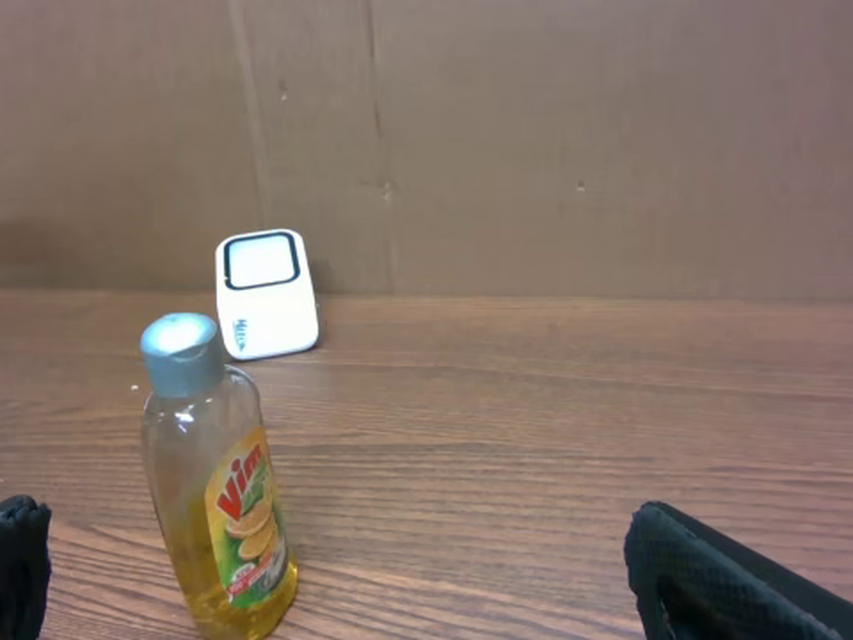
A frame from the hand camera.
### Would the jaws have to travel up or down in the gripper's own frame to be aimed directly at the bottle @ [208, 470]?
Down.

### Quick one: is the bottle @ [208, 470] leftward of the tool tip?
Yep.

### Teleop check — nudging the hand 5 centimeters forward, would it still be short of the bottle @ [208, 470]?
Yep.

